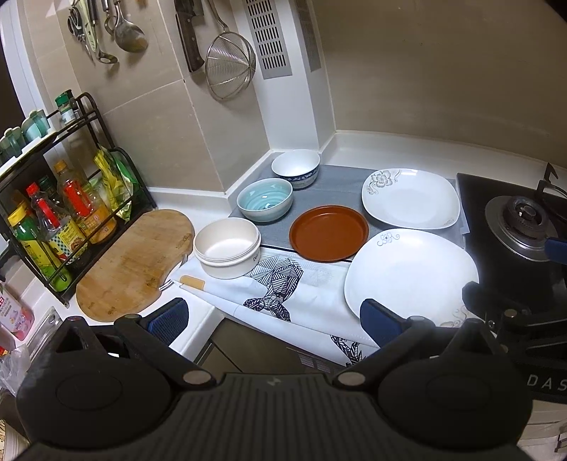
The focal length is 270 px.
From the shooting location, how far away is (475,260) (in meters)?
0.354

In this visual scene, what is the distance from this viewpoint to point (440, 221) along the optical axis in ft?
1.395

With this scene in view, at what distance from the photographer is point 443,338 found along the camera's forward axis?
8.1 cm

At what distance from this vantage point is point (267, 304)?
39.0 cm

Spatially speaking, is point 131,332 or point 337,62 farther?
point 337,62

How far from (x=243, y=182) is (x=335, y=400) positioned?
0.598 metres

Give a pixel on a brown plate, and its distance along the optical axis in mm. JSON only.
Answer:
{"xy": [328, 232], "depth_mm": 490}

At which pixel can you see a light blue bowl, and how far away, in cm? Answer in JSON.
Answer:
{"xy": [265, 199], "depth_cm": 58.0}

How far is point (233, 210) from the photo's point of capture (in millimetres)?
598

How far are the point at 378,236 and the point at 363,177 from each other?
0.230 meters

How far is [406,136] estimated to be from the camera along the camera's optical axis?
63.0cm

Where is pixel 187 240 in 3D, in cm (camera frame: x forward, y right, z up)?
(54.9, -19.1, -0.8)

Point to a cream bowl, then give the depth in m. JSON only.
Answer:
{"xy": [229, 246], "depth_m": 0.502}

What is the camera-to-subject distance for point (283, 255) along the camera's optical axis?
472mm

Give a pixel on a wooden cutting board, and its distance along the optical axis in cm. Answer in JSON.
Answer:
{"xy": [135, 262], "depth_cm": 53.0}

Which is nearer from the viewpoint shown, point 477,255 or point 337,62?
point 477,255

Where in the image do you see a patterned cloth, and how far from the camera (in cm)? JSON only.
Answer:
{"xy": [280, 287], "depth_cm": 41.6}

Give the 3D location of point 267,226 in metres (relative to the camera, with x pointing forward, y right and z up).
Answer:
(0.544, -0.019, 0.020)

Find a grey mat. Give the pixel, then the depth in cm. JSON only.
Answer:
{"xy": [337, 188], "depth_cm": 59.1}

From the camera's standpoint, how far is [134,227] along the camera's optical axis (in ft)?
2.120

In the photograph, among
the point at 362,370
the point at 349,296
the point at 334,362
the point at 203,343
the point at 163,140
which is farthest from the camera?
the point at 163,140

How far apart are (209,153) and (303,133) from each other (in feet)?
0.833

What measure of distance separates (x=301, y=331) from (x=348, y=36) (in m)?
0.678
